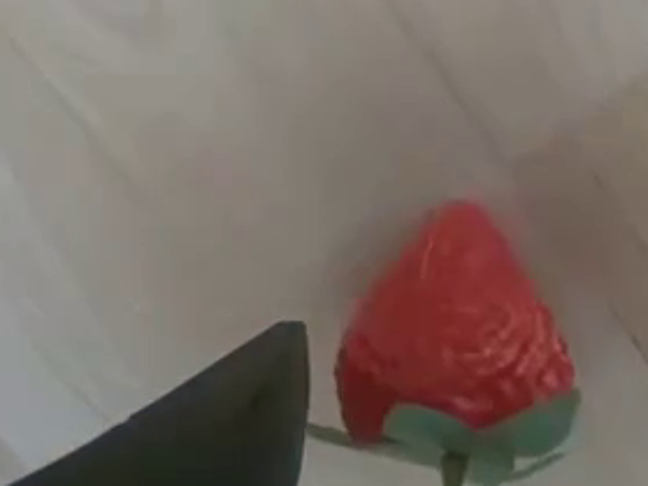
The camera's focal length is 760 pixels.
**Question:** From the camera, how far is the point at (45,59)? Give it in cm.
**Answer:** The camera is 11.5 cm from the point at (45,59).

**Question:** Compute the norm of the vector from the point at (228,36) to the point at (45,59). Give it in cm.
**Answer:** Roughly 2.7 cm in a straight line.

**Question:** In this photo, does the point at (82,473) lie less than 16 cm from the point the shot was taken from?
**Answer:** Yes.

